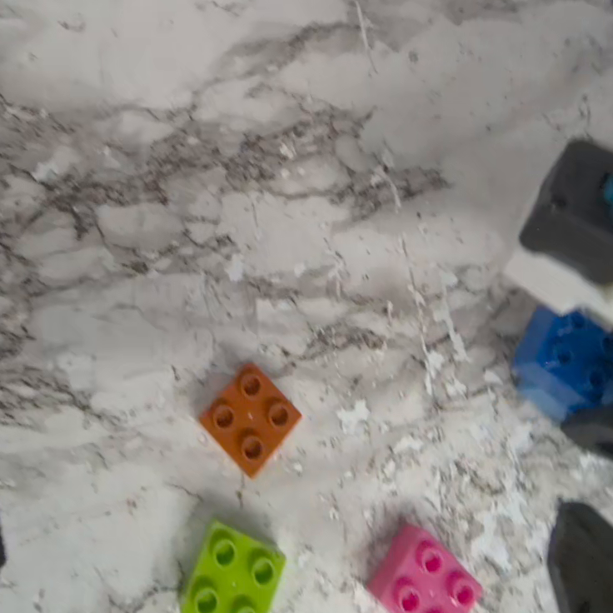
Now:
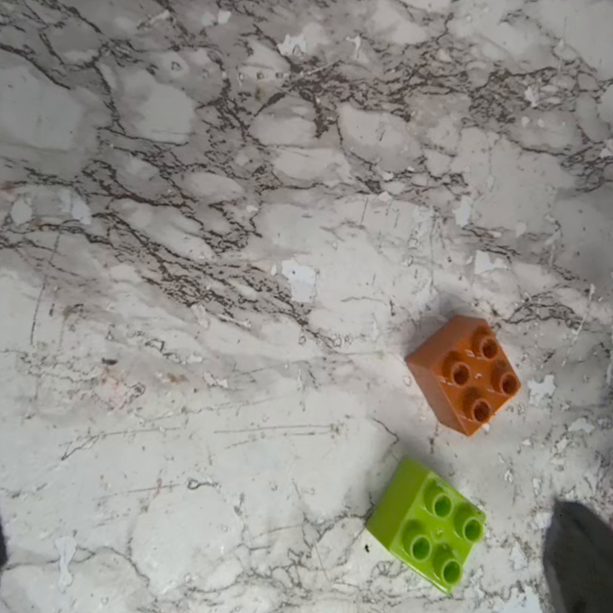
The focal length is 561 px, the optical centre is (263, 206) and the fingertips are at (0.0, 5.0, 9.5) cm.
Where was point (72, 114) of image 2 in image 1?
out of view
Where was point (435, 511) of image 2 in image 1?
[219, 562]
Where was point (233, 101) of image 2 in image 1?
out of view
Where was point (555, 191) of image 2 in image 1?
[329, 226]
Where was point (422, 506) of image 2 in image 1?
[210, 560]
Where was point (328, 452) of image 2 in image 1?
[128, 529]
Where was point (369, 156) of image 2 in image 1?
[131, 242]
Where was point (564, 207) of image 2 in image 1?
[342, 238]
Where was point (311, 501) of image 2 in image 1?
[115, 583]
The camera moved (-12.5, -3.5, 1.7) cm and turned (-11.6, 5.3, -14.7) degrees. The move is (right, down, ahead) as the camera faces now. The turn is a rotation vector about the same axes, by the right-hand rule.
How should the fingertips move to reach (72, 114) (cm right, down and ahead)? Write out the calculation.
In image 1: out of view, so can't triangulate
Depth by eye: about 20.1 cm
Right of the camera: about -6.9 cm
Down from the camera: about -3.1 cm
From the fingertips = (right, down, depth) - fingertips = (-6.9, -3.1, 20.1) - (0.0, 5.0, 9.5) = (-6.9, -8.1, 10.6) cm
Is that point where the fingertips would close? no
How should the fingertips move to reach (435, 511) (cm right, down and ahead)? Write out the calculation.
In image 1: (219, 562)
Lens distortion: small
Without the rotation = (219, 562) rotated by (11.6, -5.3, 14.7) degrees = (105, 398)
Parallax in x = 105 - 435 = -330 px
Pixels from centre = 105 - 263 = -158 px
Depth = (focal length * move right - pixels from centre * move ahead) / parallax = (561 * (-12.5) - (-158) * 1.7) / (-330) = (-7012.5 - (-268.6)) / (-330) = -6743.9 / (-330) = 20.4 cm
Right of the camera: about 6.2 cm
Down from the camera: about 10.4 cm
From the fingertips = (right, down, depth) - fingertips = (6.2, 10.4, 20.4) - (0.0, 5.0, 9.5) = (6.2, 5.4, 10.9) cm
Is that point where the fingertips would close? no
